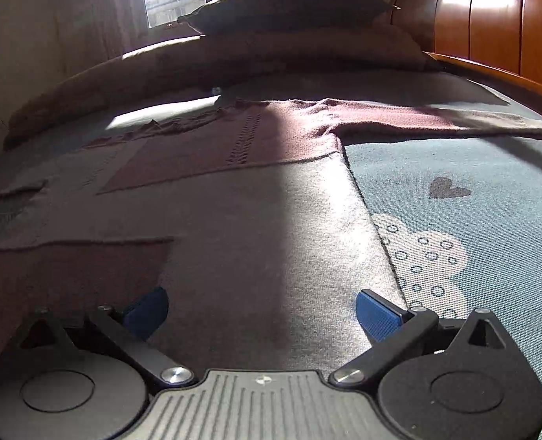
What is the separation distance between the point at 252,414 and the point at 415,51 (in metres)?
1.11

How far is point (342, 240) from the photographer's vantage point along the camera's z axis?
192mm

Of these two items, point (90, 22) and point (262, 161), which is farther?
point (90, 22)

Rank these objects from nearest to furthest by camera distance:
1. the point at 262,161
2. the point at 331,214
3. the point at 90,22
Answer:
the point at 331,214 → the point at 262,161 → the point at 90,22

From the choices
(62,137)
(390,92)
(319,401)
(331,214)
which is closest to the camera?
(319,401)

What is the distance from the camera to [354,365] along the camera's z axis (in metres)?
0.06

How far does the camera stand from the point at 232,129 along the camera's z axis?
414mm

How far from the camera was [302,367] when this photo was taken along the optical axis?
12.6cm

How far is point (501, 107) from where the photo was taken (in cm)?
44.7

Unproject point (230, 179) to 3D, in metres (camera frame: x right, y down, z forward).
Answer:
(-0.039, -0.039, 0.280)

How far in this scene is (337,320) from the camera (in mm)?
143

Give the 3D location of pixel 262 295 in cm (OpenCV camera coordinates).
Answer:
(-0.4, 4.3, 16.3)

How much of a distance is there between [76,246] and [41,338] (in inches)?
7.50

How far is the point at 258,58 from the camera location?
898 mm

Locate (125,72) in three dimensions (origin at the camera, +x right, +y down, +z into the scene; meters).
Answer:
(-0.562, -0.576, 0.936)

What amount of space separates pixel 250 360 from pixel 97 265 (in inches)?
5.82

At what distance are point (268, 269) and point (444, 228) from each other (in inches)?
5.20

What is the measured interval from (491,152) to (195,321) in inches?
14.06

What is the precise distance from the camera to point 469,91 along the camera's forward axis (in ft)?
1.81

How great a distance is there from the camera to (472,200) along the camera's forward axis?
0.684 feet

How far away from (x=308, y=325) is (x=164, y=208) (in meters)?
0.17

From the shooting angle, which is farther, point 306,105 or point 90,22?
point 90,22

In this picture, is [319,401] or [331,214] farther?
[331,214]
